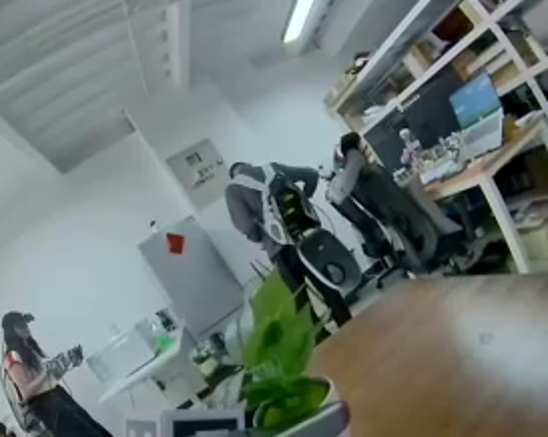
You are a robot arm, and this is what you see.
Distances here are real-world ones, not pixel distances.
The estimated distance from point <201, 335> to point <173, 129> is 1.94m.
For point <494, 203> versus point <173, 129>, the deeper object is point <173, 129>.
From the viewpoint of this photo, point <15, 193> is 2.47m away.
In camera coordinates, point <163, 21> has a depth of 2.23m.
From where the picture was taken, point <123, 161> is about 2.82m away.
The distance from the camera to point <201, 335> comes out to 2.10m.
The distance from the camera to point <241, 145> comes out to 2.97m.
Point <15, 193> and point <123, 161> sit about 1.17m from each other.
